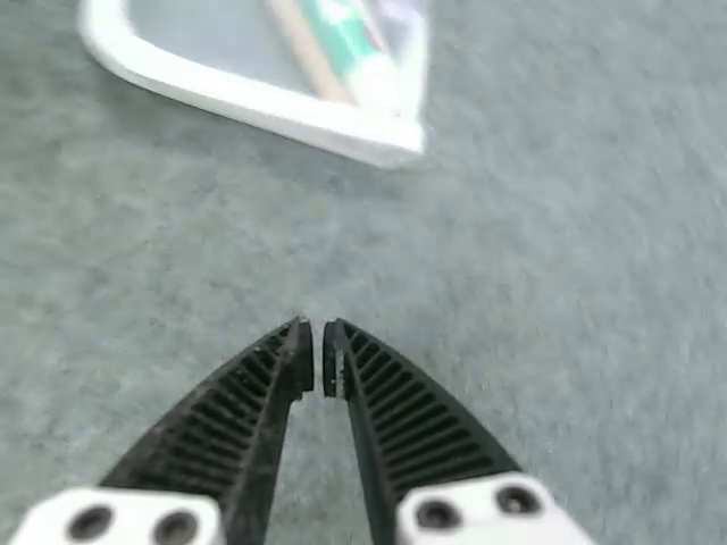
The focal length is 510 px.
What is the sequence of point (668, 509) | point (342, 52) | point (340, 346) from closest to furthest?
point (340, 346) < point (342, 52) < point (668, 509)

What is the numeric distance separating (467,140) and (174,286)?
147 mm

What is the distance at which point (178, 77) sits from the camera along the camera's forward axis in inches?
6.61

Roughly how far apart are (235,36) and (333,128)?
53mm

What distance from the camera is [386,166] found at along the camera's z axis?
0.712 feet

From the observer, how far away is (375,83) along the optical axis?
20.6 cm

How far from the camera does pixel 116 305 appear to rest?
165 mm

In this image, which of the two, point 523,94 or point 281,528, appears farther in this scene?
point 523,94

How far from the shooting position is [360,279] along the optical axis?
203 millimetres

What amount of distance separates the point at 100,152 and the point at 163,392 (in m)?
0.081

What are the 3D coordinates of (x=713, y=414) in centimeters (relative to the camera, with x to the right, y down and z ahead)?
(20.0, 8.3, 28.8)

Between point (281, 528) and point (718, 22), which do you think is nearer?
point (281, 528)

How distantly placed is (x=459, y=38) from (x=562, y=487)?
214 mm

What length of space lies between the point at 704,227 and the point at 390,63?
0.231 meters

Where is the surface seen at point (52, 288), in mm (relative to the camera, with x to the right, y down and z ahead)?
(-93, 7, 158)

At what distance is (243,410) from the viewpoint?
0.099 meters

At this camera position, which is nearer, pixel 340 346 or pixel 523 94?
pixel 340 346

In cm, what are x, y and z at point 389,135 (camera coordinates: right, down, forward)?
(1.2, -5.1, 19.9)

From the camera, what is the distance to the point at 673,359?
280 mm

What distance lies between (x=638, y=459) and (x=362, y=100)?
218mm

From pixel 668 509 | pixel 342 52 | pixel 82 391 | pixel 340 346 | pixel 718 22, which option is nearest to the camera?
pixel 340 346

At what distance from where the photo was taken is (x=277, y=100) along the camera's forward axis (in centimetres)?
18.3

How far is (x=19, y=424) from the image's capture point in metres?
0.149
